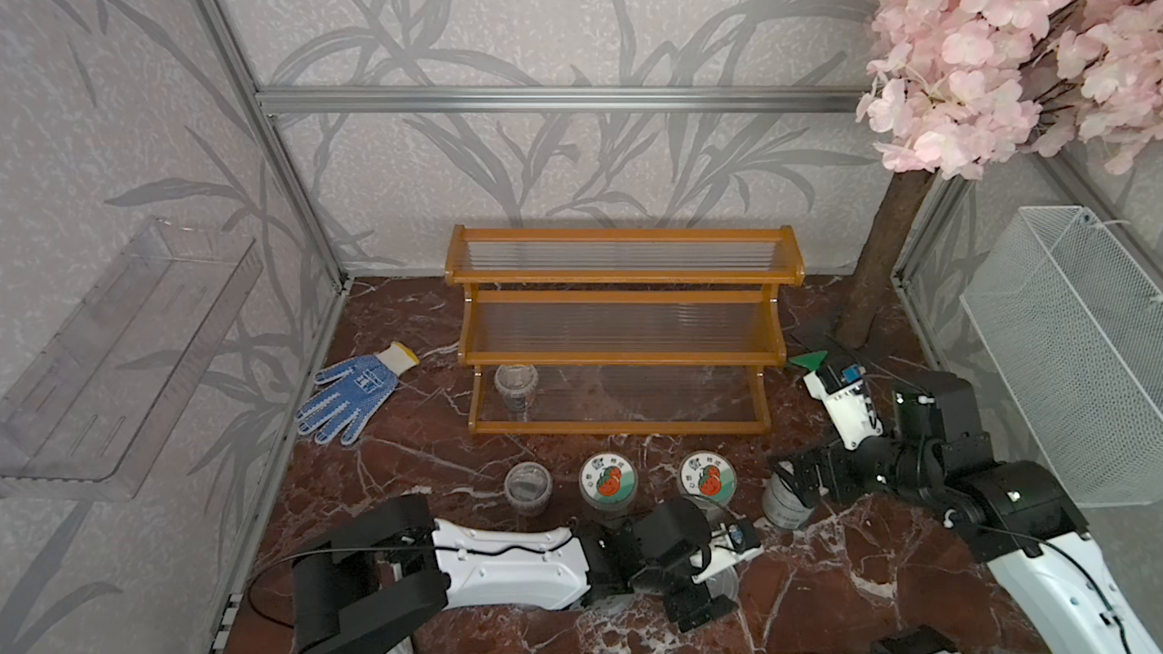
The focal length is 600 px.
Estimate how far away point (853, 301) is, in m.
1.031
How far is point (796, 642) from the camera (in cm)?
79.8
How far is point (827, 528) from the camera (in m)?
0.898
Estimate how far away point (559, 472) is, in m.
0.956
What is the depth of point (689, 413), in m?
1.025
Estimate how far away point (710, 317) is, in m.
1.167
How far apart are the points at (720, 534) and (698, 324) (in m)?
0.543
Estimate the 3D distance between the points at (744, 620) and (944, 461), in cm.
41.7
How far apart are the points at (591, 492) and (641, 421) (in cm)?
20.5
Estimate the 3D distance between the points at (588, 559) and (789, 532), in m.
0.428
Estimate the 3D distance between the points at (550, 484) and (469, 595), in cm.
39.5
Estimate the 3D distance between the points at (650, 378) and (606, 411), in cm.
10.4
